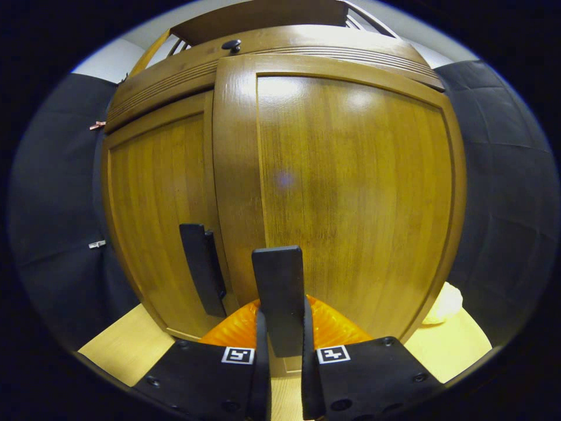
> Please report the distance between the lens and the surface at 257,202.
144mm, roughly.
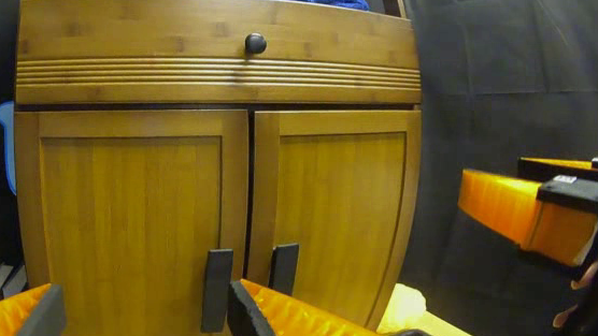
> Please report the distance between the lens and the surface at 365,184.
498mm, roughly.
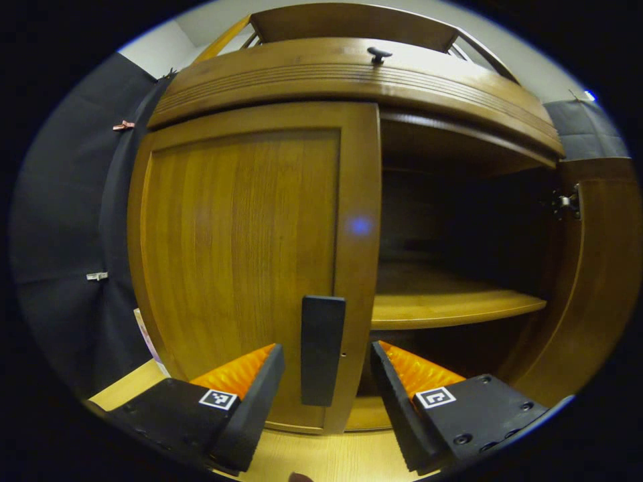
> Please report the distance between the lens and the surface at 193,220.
181mm, roughly.
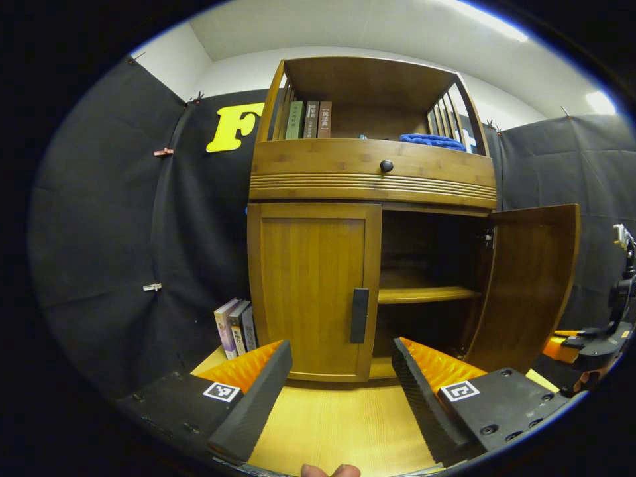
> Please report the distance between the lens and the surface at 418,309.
759mm, roughly.
